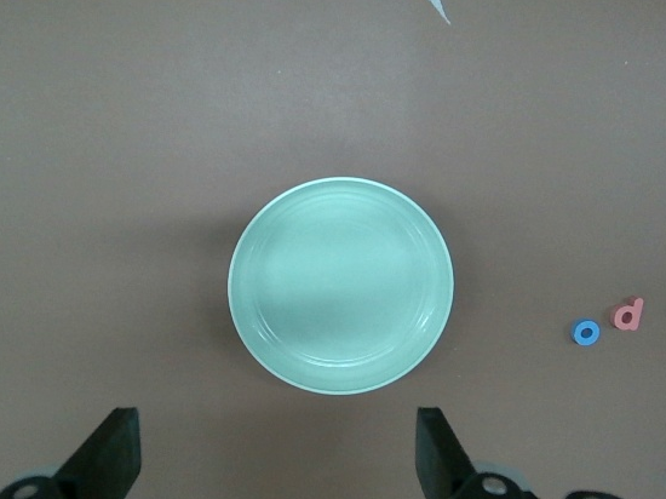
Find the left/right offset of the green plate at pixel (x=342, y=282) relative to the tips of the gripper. The left/right displacement of the green plate at pixel (x=342, y=282) relative to the tool tip is 4.0 centimeters to the right.
